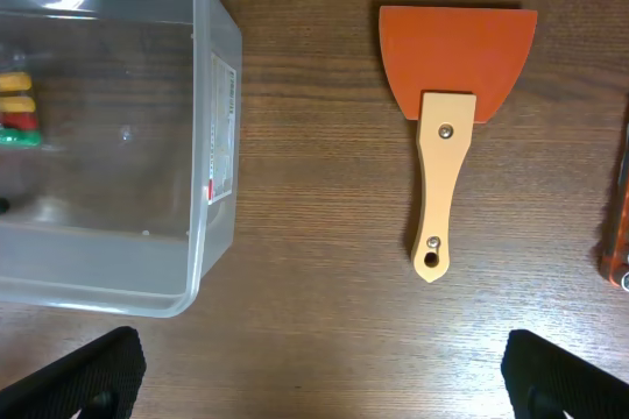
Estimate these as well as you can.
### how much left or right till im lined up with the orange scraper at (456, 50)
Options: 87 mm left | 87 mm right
87 mm right

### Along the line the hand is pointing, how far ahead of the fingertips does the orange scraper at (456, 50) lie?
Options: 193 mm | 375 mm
193 mm

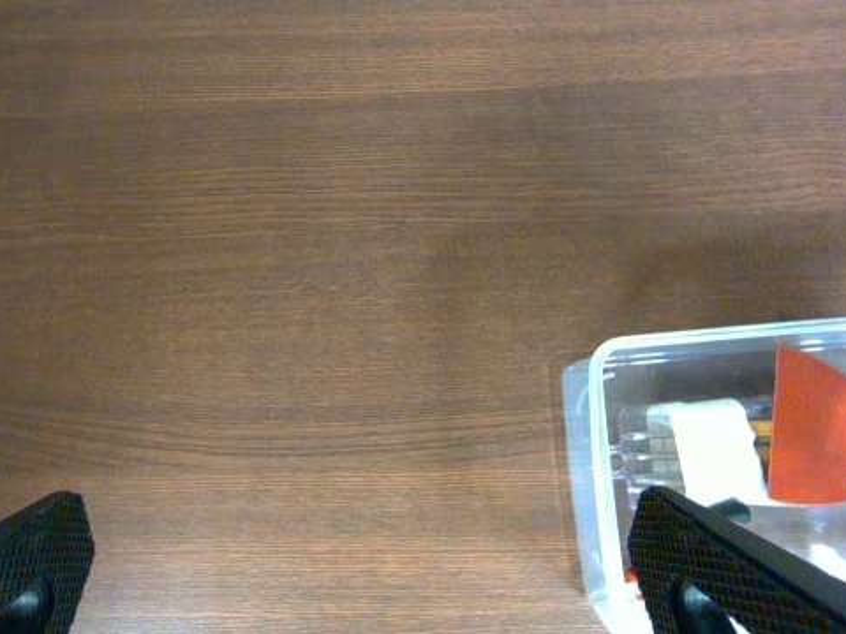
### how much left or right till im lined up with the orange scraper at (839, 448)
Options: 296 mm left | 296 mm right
296 mm right

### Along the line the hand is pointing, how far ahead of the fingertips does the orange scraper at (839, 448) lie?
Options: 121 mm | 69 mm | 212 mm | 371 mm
212 mm

